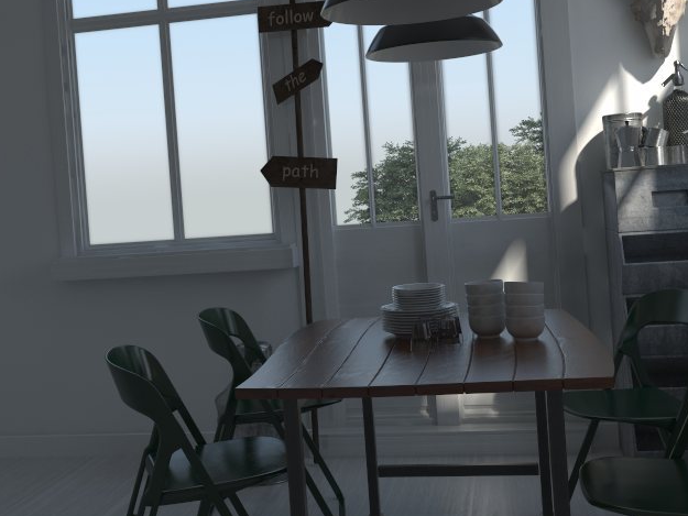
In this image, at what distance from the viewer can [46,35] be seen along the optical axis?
5.83 meters

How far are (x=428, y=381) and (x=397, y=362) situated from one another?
1.28 feet

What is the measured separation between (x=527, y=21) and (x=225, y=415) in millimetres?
2824

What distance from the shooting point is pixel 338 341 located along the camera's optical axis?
3.77m

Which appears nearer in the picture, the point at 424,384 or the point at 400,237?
the point at 424,384

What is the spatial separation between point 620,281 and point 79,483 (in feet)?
10.1

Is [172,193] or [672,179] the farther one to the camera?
[172,193]

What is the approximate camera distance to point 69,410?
6.00 metres

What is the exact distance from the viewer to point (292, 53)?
5484 mm

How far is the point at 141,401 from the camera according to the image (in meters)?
3.11

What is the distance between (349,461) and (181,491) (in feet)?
7.94

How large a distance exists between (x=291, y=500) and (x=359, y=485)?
7.04ft

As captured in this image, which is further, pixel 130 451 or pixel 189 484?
pixel 130 451

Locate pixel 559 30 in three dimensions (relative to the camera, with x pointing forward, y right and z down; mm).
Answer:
(5363, 1184, -1253)

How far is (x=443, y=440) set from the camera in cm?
548

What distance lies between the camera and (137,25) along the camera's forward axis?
5.82 m

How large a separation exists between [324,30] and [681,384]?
2.74 m

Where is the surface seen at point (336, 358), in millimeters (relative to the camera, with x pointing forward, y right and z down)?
(3423, -28, 348)

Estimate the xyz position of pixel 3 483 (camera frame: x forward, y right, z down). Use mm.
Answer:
(5473, -1911, 1267)

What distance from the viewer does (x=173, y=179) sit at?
5840mm

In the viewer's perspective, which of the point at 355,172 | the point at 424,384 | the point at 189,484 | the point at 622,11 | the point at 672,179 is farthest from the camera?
the point at 355,172

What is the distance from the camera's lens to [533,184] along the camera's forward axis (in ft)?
18.1

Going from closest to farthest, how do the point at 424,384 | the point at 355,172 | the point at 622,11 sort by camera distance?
the point at 424,384, the point at 622,11, the point at 355,172
